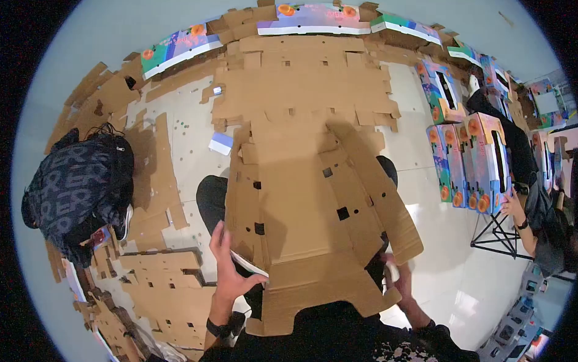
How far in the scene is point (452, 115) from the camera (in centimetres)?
71.3

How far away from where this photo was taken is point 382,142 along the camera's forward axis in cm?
76.4

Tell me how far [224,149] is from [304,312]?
0.70 m

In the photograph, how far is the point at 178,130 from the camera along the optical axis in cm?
80.6

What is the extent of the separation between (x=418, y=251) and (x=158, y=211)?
1061 millimetres

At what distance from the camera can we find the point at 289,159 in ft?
2.39

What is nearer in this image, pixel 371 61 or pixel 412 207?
pixel 371 61

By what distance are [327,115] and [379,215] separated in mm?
464

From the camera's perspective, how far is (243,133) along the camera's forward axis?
0.67 meters

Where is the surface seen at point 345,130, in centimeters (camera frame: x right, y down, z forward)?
(23.1, -21.1, 74.1)

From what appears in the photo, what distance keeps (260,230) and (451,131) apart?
94.3cm

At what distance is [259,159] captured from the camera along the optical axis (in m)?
0.72

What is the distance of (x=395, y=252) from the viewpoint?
370mm

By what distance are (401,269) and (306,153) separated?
0.53m

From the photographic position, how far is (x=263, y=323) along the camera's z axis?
0.28 metres

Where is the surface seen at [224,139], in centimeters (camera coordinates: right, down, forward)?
(-28.4, -18.6, 79.1)

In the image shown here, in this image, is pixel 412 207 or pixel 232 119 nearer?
pixel 232 119

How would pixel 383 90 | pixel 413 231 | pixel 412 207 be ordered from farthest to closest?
pixel 412 207
pixel 383 90
pixel 413 231

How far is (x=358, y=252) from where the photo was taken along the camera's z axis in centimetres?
43.1

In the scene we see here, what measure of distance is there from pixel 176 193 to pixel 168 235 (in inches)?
8.68

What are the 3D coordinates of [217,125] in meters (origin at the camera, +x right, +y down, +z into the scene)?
(-0.315, -0.244, 0.771)

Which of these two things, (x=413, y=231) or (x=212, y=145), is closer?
(x=413, y=231)

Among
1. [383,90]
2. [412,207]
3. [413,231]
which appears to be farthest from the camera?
[412,207]
